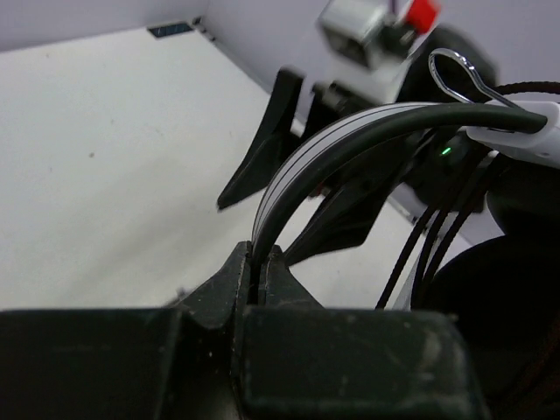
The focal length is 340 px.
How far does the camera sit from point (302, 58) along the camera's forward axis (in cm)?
72.2

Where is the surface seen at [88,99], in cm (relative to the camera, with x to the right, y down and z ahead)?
(-28.7, -17.7, 52.8)

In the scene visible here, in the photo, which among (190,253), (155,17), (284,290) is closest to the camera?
(284,290)

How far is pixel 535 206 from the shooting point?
155 millimetres

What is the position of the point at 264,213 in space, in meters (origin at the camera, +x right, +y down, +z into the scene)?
(-0.003, 0.000, 0.127)

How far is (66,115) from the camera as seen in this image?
498mm

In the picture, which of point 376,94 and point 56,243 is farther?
point 56,243

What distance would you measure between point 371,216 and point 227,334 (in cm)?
22.7

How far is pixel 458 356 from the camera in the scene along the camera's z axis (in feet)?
0.104

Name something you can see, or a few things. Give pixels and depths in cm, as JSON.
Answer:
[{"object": "headphone headband", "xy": [350, 133], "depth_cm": 11.3}]

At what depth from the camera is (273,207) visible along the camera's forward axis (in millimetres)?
119

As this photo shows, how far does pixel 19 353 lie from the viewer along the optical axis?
32 mm

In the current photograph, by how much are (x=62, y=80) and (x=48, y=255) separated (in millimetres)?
298

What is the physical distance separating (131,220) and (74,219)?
66mm

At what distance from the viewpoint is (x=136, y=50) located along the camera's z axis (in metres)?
0.634

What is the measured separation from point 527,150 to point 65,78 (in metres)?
0.613

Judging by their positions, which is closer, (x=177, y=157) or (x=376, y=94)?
(x=376, y=94)

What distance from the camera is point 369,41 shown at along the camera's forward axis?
0.217 m
